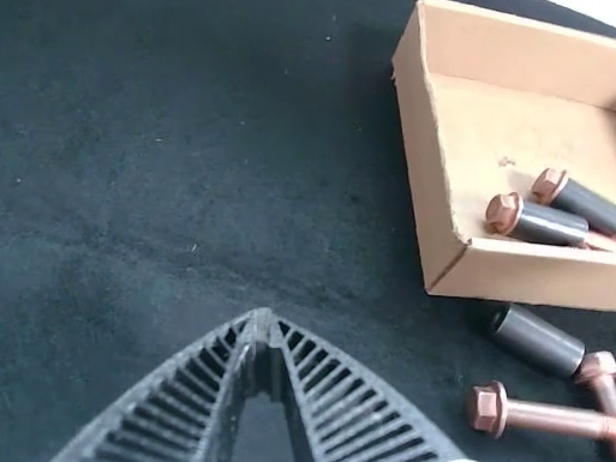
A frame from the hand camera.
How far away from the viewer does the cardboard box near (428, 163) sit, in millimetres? 244
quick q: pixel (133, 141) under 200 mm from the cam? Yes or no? no
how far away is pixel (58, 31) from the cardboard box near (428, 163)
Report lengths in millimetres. 197
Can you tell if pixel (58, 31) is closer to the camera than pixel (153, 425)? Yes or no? no
